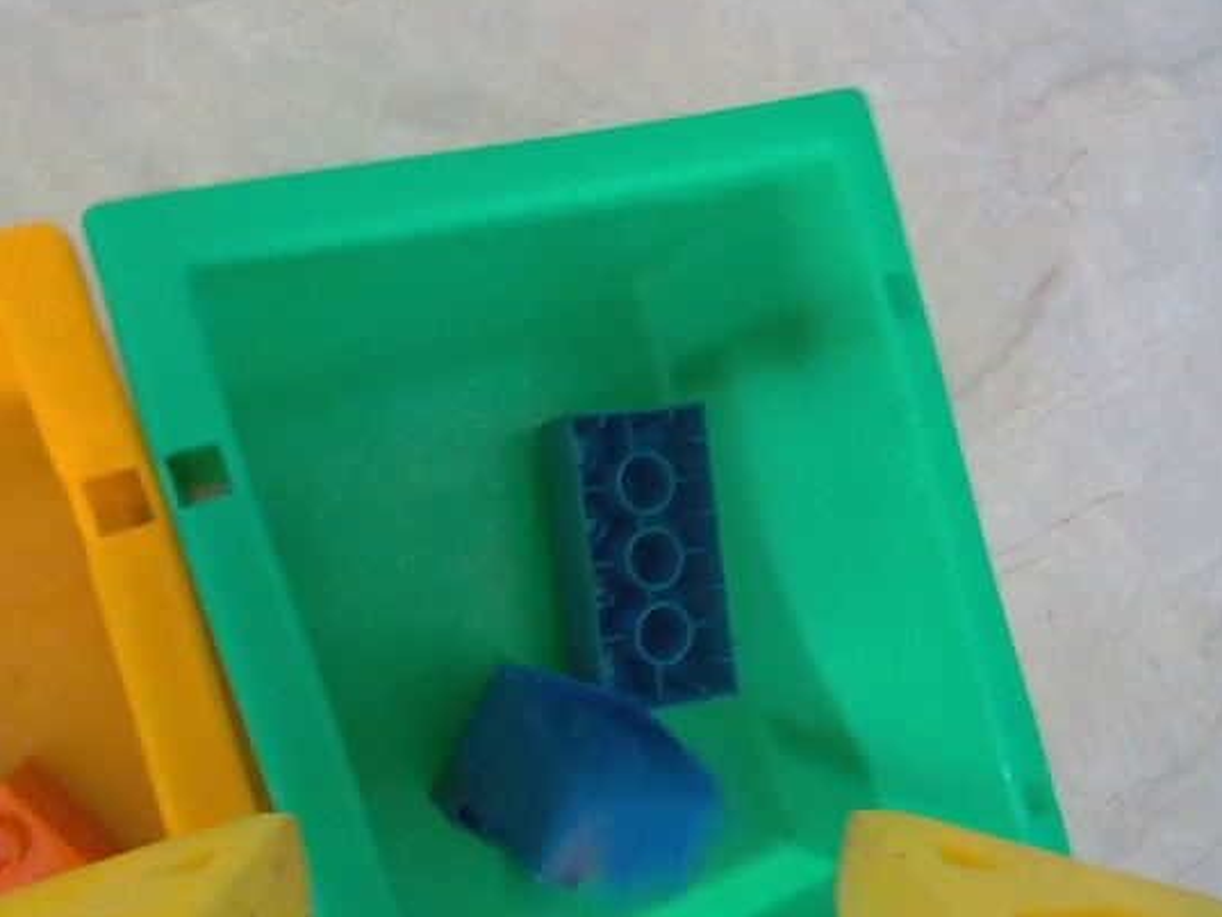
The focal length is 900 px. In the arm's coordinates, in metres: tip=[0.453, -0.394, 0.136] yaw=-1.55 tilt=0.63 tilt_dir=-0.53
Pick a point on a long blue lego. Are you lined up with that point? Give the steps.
Long blue lego: pixel (642, 547)
Spot straight below the gripper: (394, 722)
Error right in the picture ≈ 0.049 m
Error up in the picture ≈ 0.036 m
Picture right, in the arm's axes = (cos(yaw), sin(yaw)) = (cos(-1.55), sin(-1.55)) = (0.021, -1.000)
Picture up, in the arm's axes = (-sin(yaw), cos(yaw)) = (1.000, 0.021)
Move = error right × picture right + error up × picture up = 0.049 × (0.021, -1.000) + 0.036 × (1.000, 0.021) = (0.037, -0.048) m
Target = tip + move = (0.453, -0.394) + (0.037, -0.048) = (0.490, -0.442) m
Distance to move = √(0.037² + (-0.048)²) = 0.061 m
Lined up (within 0.02 m)? 0.061 ≥ 0.02, so no
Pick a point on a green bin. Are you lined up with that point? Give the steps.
Green bin: pixel (465, 164)
Spot straight below the gripper: (394, 722)
Error right in the picture ≈ -0.004 m
Error up in the picture ≈ 0.086 m
Picture right, in the arm's axes = (cos(yaw), sin(yaw)) = (cos(-1.55), sin(-1.55)) = (0.021, -1.000)
Picture up, in the arm's axes = (-sin(yaw), cos(yaw)) = (1.000, 0.021)
Move = error right × picture right + error up × picture up = -0.004 × (0.021, -1.000) + 0.086 × (1.000, 0.021) = (0.086, 0.006) m
Target = tip + move = (0.453, -0.394) + (0.086, 0.006) = (0.539, -0.388) m
Distance to move = √(0.086² + 0.006²) = 0.086 m
Lined up (within 0.02 m)? 0.086 ≥ 0.02, so no
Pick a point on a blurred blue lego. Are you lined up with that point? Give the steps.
Blurred blue lego: pixel (579, 781)
Spot straight below the gripper: (394, 722)
Error right in the picture ≈ 0.026 m
Error up in the picture ≈ -0.008 m
Picture right, in the arm's axes = (cos(yaw), sin(yaw)) = (cos(-1.55), sin(-1.55)) = (0.021, -1.000)
Picture up, in the arm's axes = (-sin(yaw), cos(yaw)) = (1.000, 0.021)
Move = error right × picture right + error up × picture up = 0.026 × (0.021, -1.000) + (-0.008) × (1.000, 0.021) = (-0.007, -0.026) m
Target = tip + move = (0.453, -0.394) + (-0.007, -0.026) = (0.446, -0.420) m
Distance to move = √((-0.007)² + (-0.026)²) = 0.027 m
Lined up (within 0.02 m)? 0.027 ≥ 0.02, so no
